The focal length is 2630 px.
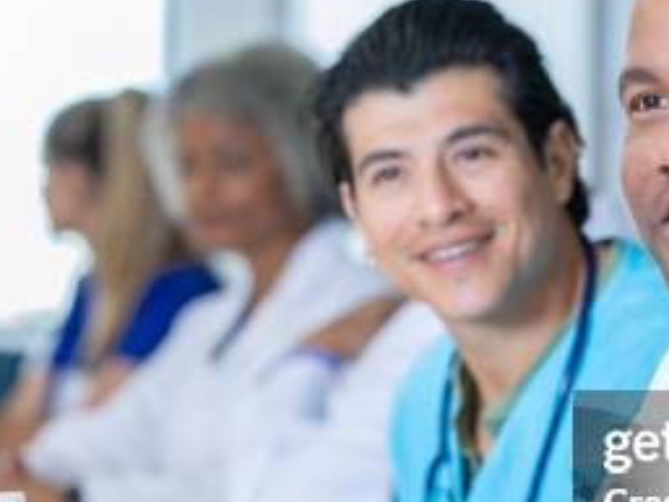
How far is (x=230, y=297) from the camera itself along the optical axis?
14.3ft

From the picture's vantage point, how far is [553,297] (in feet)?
8.67

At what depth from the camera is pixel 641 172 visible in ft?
6.50

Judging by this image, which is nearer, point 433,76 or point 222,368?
point 433,76

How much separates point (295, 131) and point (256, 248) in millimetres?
194

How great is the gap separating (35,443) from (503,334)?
6.38 feet

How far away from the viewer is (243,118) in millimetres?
4152

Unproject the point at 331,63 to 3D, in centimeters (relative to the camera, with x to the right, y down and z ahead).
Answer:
(0, -20, 278)

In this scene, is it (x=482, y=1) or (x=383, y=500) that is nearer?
(x=482, y=1)

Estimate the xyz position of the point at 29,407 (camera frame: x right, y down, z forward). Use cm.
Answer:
(-62, 32, 537)

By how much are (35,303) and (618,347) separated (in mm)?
9976

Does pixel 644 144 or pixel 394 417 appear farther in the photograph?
pixel 394 417

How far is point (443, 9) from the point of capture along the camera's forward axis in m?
2.65

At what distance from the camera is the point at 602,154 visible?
8293 millimetres

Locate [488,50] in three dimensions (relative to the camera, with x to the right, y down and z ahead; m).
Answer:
(0.15, -0.20, 2.63)

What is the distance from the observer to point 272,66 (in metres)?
4.18

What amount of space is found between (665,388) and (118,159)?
2.85 metres

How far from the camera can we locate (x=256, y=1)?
12.5 metres

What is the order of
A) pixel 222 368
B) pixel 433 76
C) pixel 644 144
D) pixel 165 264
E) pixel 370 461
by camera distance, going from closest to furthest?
pixel 644 144 < pixel 433 76 < pixel 370 461 < pixel 222 368 < pixel 165 264

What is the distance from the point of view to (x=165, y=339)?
4676 mm

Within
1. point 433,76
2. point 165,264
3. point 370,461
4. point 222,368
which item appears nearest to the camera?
point 433,76

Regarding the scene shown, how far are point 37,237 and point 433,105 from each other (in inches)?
389

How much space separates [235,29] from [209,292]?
25.9 feet
